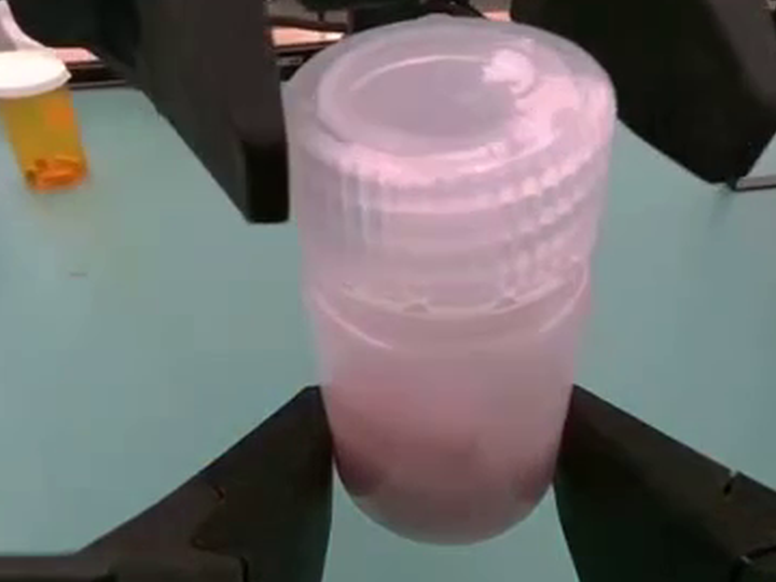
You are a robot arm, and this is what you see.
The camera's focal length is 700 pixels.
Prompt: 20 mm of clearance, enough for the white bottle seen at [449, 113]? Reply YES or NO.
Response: NO

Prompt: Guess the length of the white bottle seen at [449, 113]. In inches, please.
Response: 2.6 in

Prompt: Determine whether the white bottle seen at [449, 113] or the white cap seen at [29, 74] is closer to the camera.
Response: the white bottle

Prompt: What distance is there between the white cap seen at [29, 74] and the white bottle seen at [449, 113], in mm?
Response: 394 mm

